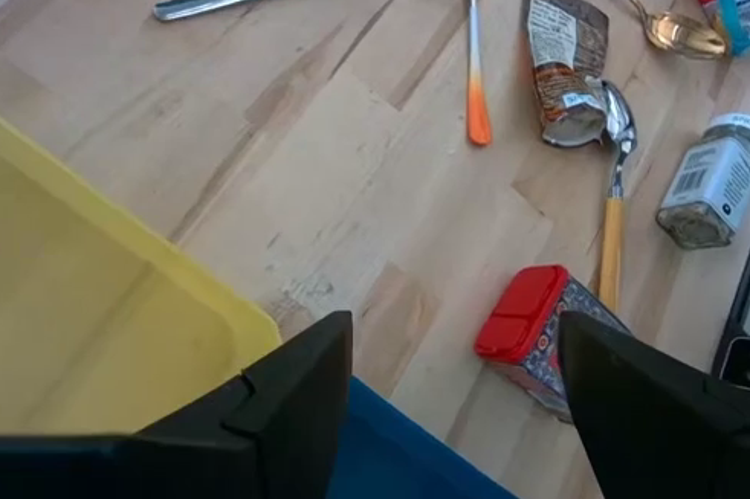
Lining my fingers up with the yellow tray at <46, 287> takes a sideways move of 17.5 cm to the left.
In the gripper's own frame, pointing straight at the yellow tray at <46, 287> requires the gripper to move down.
